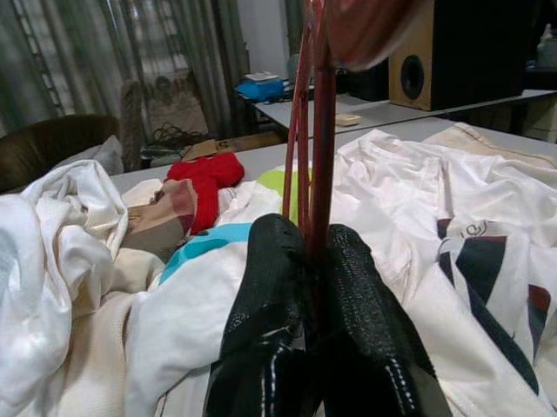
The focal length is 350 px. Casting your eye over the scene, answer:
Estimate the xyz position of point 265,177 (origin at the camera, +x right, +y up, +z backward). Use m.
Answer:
(-0.016, 0.037, -0.470)

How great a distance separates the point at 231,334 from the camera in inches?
2.45

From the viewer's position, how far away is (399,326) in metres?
0.061

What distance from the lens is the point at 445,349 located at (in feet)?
0.541

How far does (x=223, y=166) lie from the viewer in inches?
23.21

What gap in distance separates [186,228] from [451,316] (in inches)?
7.27

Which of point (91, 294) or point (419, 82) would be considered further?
point (419, 82)

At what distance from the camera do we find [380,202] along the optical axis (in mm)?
341

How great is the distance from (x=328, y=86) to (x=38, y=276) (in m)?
0.178

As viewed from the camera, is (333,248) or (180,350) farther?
(180,350)

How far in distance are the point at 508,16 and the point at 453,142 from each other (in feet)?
1.622

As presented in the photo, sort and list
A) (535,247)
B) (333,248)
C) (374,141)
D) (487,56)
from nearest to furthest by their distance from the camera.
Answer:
(333,248)
(535,247)
(374,141)
(487,56)

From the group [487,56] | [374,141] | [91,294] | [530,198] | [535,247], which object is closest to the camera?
[91,294]

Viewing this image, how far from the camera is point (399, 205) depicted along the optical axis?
0.337 meters

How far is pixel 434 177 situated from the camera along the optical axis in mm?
375

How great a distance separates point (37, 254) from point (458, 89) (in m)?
0.912

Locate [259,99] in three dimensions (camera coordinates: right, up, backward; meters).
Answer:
(-0.068, 0.414, -1.374)

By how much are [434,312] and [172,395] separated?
0.130 m

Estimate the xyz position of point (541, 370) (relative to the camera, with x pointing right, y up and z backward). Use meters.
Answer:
(0.144, -0.090, -0.193)

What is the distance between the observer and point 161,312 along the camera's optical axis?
6.78 inches

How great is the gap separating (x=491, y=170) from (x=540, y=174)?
4.1cm

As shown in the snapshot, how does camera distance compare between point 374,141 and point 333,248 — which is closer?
point 333,248

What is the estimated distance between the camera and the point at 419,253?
214 millimetres
